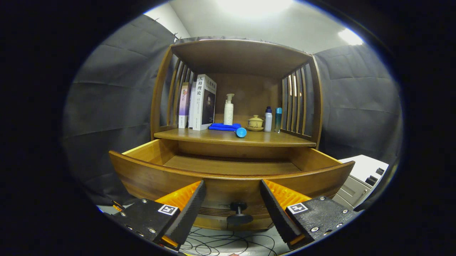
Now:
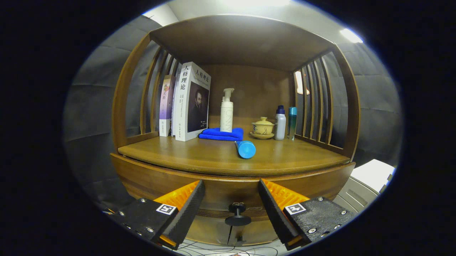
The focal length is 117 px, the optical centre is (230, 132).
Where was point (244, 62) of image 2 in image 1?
[242, 72]
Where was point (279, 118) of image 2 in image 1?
[267, 116]
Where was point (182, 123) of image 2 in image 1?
[198, 118]
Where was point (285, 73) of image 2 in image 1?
[274, 80]
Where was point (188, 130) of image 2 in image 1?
[202, 123]
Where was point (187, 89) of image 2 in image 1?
[202, 94]
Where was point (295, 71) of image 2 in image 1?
[282, 78]
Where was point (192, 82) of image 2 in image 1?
[205, 89]
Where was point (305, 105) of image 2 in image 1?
[288, 106]
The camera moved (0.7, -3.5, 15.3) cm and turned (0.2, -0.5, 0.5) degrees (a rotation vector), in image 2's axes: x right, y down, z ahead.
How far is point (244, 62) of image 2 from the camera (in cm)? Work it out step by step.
In image 1: (242, 72)
Lens distortion: too large to triangulate
Depth ≈ 43.2 cm
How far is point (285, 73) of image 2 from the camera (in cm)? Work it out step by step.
In image 1: (274, 80)
Lens distortion: too large to triangulate
Depth ≈ 46.7 cm
